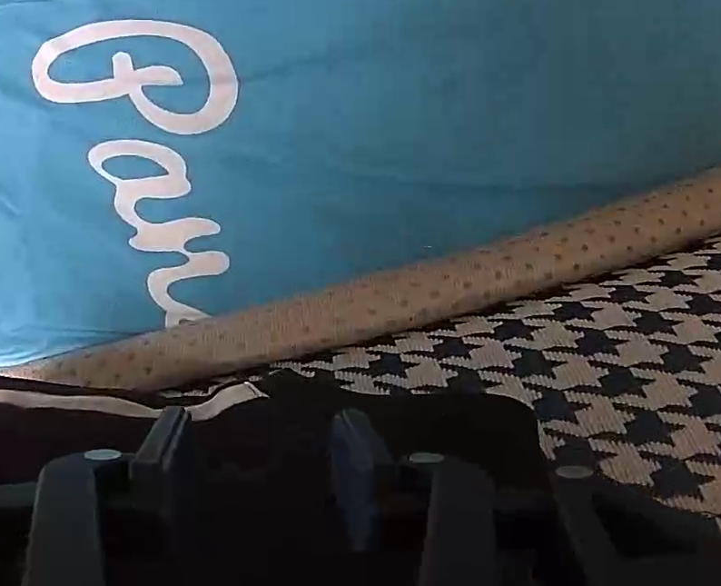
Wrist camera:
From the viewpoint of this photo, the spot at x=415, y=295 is 0.270 m away.
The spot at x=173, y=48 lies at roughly 0.253 m from the camera.
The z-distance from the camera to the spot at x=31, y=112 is 0.251 m.
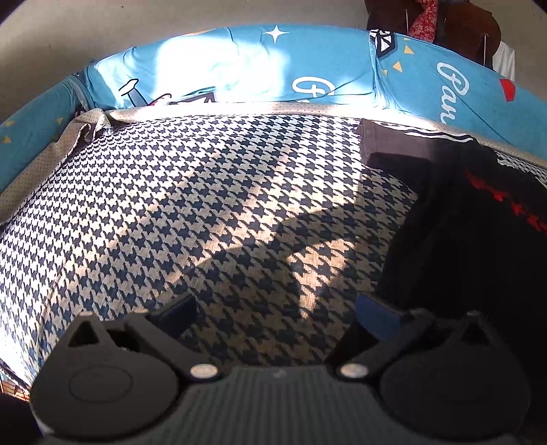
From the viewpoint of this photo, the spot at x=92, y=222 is 0.268 m away.
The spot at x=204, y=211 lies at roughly 0.277 m from the camera.
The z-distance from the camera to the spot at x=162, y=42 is 0.382 m.
